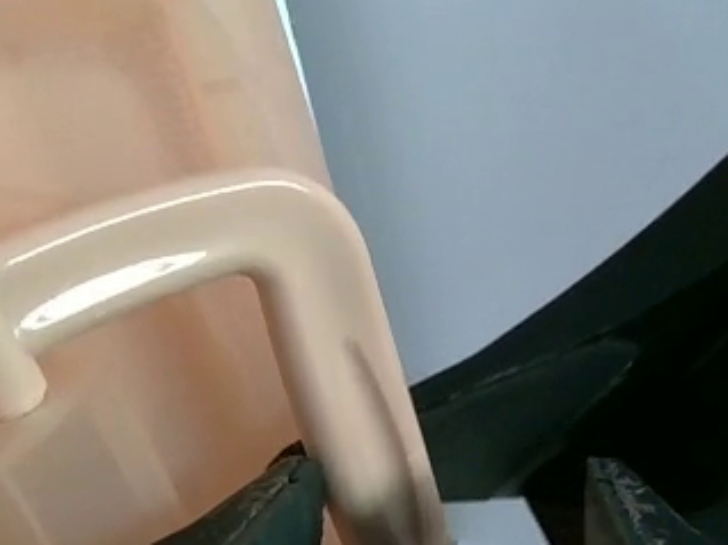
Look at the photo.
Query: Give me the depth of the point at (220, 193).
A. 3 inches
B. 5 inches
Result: B. 5 inches
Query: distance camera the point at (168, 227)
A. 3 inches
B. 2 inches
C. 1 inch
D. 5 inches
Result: D. 5 inches
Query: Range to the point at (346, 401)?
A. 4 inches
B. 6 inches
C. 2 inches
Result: B. 6 inches
